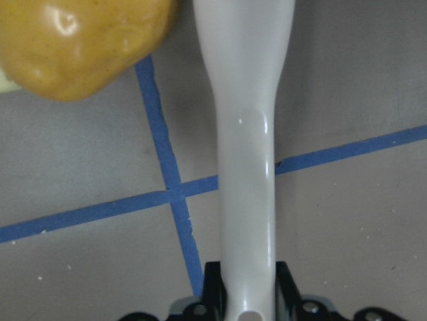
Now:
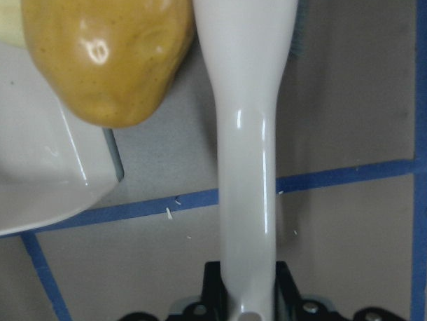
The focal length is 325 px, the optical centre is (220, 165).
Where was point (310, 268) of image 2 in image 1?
[93, 298]
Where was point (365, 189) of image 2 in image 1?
[128, 220]
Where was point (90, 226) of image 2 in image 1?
out of view
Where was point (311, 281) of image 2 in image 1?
[97, 309]
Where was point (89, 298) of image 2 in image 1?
out of view
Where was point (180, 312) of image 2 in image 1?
on the gripper
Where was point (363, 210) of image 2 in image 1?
[131, 239]
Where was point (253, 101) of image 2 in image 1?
moved
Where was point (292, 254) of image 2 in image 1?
[72, 287]
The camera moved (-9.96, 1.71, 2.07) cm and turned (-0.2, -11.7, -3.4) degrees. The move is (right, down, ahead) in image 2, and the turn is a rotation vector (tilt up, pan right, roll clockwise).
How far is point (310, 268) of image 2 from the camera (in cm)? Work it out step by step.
Match in image 1: (93, 298)
Lens distortion: small
Without the rotation = (93, 298) rotated by (0.2, 11.7, 3.4) degrees = (158, 284)
Parallax in x = 158 - 310 = -152 px
Pixels from centre = 158 - 220 = -62 px
Depth = (focal length · move right - pixels from centre · move ahead) / parallax = (325 · (-9.96) - (-62) · 2.07) / (-152) = (-3237 - (-128.34)) / (-152) = -3108.66 / (-152) = 20.5 cm
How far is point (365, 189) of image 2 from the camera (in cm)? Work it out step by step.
Match in image 1: (128, 220)
Lens distortion: small
Without the rotation = (128, 220) rotated by (0.2, 11.7, 3.4) degrees = (194, 213)
Parallax in x = 194 - 365 = -171 px
Pixels from centre = 194 - 220 = -26 px
Depth = (focal length · move right - pixels from centre · move ahead) / parallax = (325 · (-9.96) - (-26) · 2.07) / (-171) = (-3237 - (-53.82)) / (-171) = -3183.18 / (-171) = 18.6 cm
